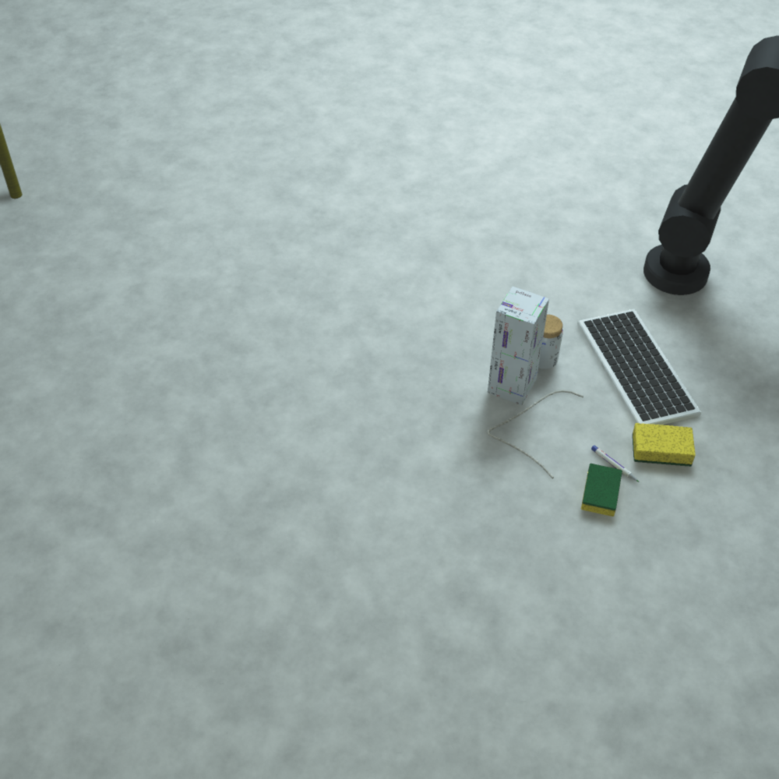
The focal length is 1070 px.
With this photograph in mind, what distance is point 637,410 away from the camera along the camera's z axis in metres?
2.065

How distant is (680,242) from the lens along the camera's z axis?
2.217 metres

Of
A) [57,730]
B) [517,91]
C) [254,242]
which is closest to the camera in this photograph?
[57,730]

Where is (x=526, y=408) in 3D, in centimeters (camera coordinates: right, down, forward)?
(26.7, 3.7, 208.5)

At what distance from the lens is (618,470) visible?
6.422 feet

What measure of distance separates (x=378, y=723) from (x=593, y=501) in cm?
55.8

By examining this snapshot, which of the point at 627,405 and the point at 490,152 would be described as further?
the point at 490,152

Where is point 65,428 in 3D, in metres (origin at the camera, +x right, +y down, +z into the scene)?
(-0.622, 0.075, 2.050)

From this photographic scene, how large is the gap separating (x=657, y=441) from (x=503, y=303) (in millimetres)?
386

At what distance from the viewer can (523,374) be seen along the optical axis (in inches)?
79.98

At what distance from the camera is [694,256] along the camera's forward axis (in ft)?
7.435

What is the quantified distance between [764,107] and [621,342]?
0.527m

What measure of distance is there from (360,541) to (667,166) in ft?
4.321

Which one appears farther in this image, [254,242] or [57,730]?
[254,242]

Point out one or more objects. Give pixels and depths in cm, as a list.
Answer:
- pen (613, 462): 199.0 cm
- box (517, 344): 198.3 cm

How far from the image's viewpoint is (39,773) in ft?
5.258

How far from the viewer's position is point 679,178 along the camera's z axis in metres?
2.585

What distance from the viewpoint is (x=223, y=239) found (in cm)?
242.4
